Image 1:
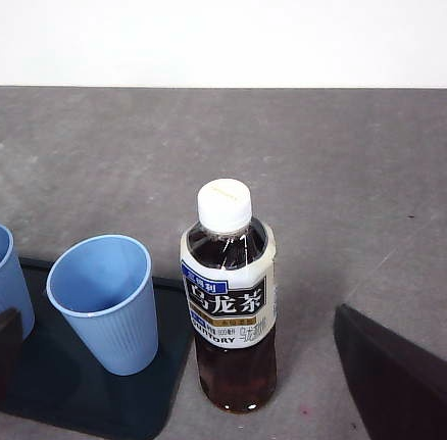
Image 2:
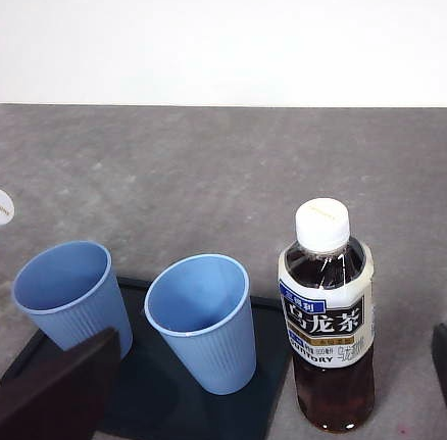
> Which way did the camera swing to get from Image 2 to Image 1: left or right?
right
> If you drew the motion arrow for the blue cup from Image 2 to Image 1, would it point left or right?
left
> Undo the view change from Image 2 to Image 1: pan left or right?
left
